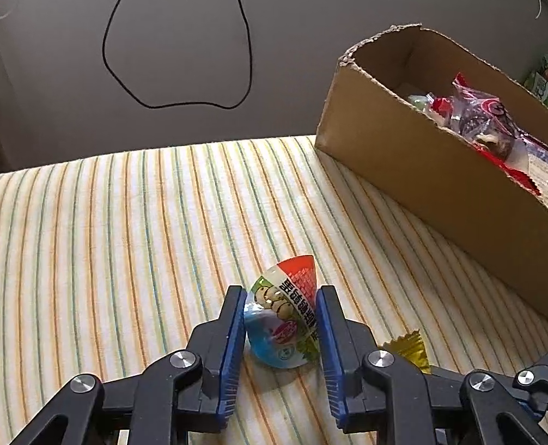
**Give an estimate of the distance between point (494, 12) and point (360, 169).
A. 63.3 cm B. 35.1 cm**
A

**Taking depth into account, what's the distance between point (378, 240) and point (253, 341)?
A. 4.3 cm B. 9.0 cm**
B

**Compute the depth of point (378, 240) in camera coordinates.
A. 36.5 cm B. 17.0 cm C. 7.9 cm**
B

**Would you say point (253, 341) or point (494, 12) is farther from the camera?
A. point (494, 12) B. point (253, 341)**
A

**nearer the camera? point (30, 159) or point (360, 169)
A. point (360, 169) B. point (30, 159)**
A

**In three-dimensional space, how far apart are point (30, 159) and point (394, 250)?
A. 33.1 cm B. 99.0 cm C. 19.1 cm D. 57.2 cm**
D

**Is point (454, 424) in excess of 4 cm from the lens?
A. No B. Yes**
B

